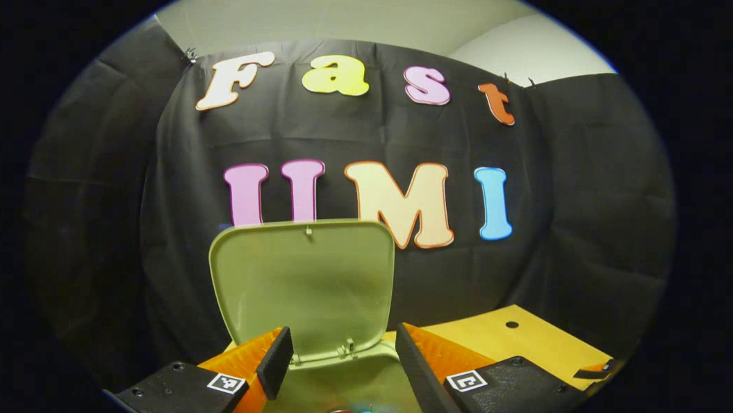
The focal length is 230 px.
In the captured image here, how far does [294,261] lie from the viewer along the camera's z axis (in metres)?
0.182

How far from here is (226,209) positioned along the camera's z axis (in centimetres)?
55.4

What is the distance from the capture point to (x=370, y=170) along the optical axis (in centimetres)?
64.2

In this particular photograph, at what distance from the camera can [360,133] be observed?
2.116ft

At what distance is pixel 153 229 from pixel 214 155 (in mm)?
372

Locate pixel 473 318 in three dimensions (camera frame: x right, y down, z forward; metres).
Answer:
(0.458, 0.500, 0.733)

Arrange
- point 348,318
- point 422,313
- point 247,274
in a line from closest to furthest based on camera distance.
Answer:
point 247,274 < point 348,318 < point 422,313

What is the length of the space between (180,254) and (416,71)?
1.139m

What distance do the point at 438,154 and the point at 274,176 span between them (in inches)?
20.32

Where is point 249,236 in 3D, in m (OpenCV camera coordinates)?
(-0.094, 0.026, 0.161)

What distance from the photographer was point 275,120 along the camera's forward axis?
1.946ft

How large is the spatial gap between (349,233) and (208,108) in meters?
0.752

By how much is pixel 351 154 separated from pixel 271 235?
50.7 centimetres

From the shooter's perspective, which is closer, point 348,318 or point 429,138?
point 348,318

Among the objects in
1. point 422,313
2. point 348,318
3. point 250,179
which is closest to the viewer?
point 348,318

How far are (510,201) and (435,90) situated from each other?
1.818 feet

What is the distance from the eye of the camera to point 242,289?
15.9 centimetres

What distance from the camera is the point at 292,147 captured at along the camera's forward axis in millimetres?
599

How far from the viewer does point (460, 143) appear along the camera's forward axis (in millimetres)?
716

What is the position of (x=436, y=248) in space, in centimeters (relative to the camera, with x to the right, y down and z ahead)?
(22.7, 14.7, 67.6)

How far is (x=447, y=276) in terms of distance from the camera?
0.685 meters

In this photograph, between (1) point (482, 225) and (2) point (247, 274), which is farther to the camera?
(1) point (482, 225)

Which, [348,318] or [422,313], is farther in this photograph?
[422,313]
